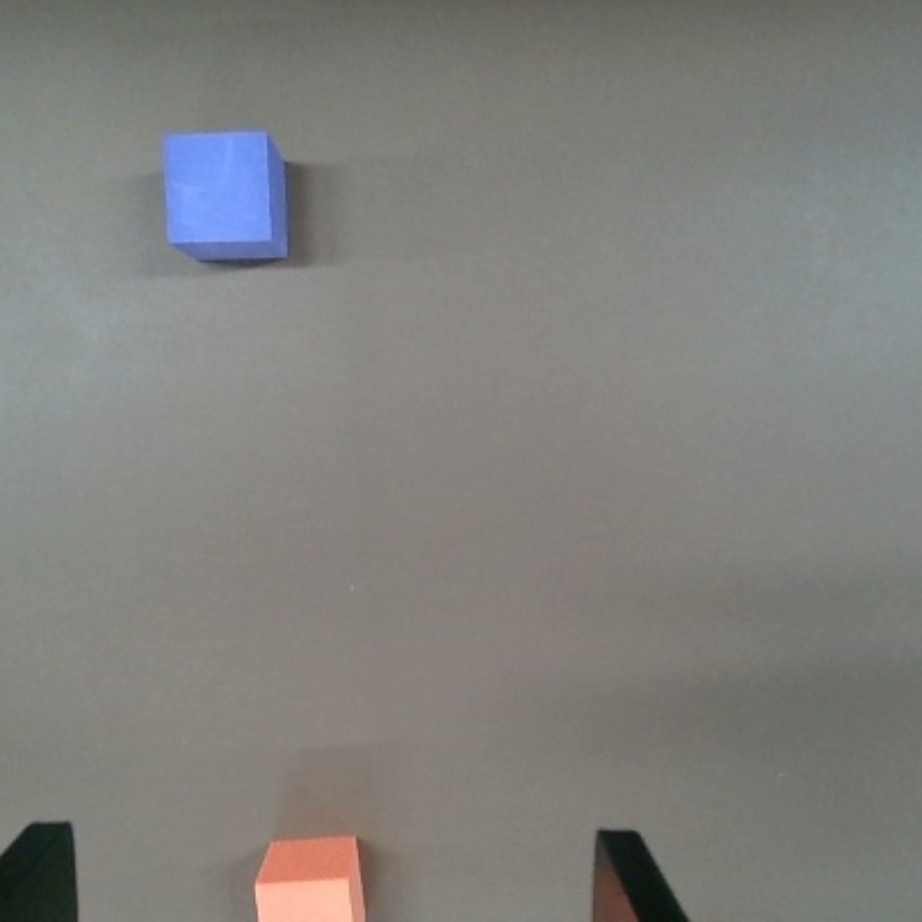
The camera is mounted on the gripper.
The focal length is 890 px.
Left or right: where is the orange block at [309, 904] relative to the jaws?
Left.

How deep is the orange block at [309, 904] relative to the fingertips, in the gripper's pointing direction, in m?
Approx. 0.36 meters.

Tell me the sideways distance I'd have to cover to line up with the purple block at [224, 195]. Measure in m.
0.08 meters to the left.

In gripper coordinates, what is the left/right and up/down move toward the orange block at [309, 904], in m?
0.04 meters to the left and 0.22 meters down.

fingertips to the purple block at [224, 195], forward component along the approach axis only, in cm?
Approx. 36 centimeters.

